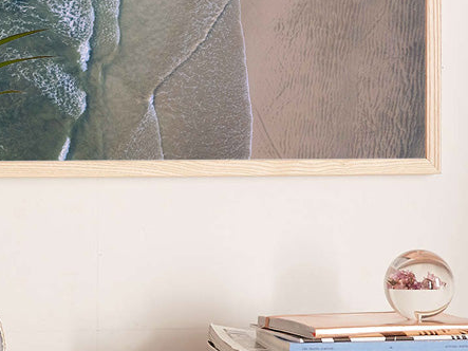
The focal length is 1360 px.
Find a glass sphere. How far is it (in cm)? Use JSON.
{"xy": [418, 284], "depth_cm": 147.5}
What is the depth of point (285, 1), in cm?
163.3
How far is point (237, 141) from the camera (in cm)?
162.6
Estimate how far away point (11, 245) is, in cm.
161.5
